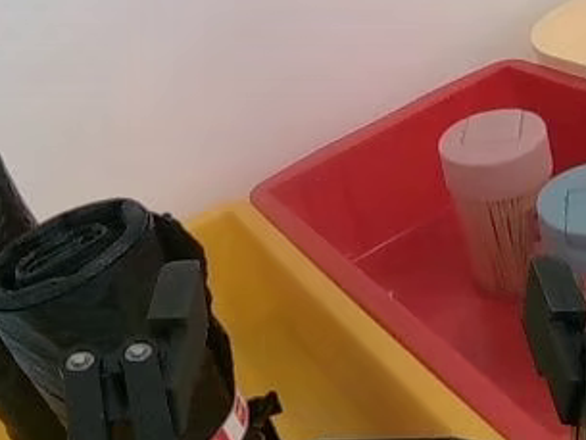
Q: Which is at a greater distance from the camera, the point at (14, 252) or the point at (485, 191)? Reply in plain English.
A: Between the point at (14, 252) and the point at (485, 191), the one lying at greater depth is the point at (485, 191).
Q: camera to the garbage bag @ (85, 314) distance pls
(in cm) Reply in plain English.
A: From the look of it, the garbage bag @ (85, 314) is 18.3 cm from the camera.
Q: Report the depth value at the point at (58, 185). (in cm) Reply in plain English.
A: Looking through the camera, the point at (58, 185) is about 41.3 cm away.
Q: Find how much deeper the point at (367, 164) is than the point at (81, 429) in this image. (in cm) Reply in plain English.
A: With the point at (81, 429) set to zero depth, the point at (367, 164) sits at 26.1 cm.
